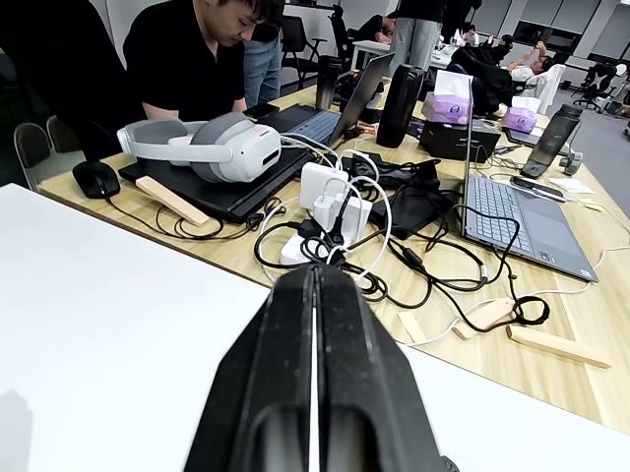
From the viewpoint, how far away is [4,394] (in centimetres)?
26.1

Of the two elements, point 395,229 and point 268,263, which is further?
point 395,229

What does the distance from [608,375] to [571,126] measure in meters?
0.851

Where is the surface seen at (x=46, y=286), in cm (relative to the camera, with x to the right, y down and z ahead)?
(-31.9, 4.0, 35.5)

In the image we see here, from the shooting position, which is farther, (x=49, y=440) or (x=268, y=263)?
(x=268, y=263)

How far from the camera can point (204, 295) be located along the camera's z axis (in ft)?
1.245

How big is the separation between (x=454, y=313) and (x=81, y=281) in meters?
0.493

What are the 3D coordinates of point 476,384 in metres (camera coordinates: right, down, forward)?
(0.183, 0.149, 0.338)

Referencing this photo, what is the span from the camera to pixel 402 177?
67.1 centimetres

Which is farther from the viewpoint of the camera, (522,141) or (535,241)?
(522,141)

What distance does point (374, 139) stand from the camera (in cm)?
96.4

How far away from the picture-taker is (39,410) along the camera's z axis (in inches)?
10.14

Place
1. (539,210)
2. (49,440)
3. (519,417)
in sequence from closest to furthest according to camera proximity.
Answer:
1. (49,440)
2. (519,417)
3. (539,210)

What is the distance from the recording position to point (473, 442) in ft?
0.952

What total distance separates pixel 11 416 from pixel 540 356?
1.884ft

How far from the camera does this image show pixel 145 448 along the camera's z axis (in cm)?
24.9

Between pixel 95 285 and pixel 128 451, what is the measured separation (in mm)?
208

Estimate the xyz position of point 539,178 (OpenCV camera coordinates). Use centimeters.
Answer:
(68.4, -22.7, 90.8)

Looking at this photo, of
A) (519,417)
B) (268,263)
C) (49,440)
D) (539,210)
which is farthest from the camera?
(539,210)

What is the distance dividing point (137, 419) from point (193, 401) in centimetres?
4.7

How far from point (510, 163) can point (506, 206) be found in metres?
0.392

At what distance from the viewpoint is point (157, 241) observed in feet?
1.495

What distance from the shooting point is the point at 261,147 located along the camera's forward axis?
52.4cm
